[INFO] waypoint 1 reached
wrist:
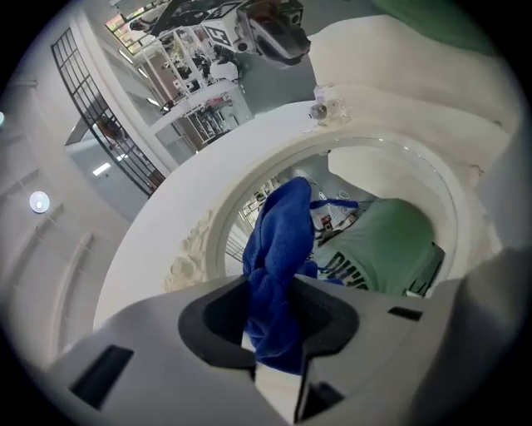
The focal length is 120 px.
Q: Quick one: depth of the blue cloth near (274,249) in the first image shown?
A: Roughly 9.9 cm
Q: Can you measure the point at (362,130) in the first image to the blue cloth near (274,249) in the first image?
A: Roughly 46.5 cm
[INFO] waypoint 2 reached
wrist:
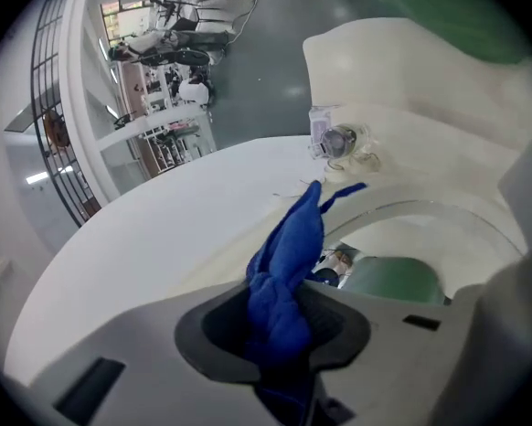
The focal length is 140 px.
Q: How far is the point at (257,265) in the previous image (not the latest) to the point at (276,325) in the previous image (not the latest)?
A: Roughly 5.0 cm
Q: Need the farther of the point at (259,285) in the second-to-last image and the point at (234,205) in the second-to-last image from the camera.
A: The point at (234,205) in the second-to-last image
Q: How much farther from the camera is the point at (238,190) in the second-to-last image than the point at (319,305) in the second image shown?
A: 25.3 cm
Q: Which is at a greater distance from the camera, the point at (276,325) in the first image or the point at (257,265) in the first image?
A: The point at (257,265) in the first image
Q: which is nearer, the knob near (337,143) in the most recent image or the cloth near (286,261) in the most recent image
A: The cloth
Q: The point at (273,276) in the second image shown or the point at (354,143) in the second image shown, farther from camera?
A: The point at (354,143) in the second image shown
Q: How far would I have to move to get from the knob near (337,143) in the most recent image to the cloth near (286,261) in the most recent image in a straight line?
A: Roughly 22.2 cm
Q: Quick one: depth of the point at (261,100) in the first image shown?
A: Roughly 202.6 cm
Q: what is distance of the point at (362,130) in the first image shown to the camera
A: Roughly 29.9 cm
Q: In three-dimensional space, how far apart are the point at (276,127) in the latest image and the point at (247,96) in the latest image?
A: Roughly 67.9 cm
